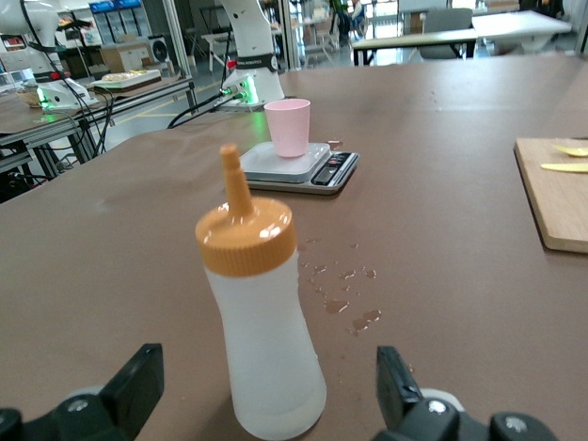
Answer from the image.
I'm checking: the point at column 536, row 58 further than 30 inches from the camera? Yes or no?

yes

I want to know how far the point at column 66, row 212 is from the camera. Use inches.

Estimated at 24.1 inches.

The point at column 30, row 64 to the point at column 528, row 358, how far in inches?

Just about 72.7 inches.

The point at column 258, row 86 and the point at column 555, row 91: distance in inches?

Close to 32.3 inches.

The point at column 555, row 91 closer than 80 inches to the lens? Yes or no?

yes

the depth at the point at column 258, row 86 in inches?

43.7 inches from the camera.

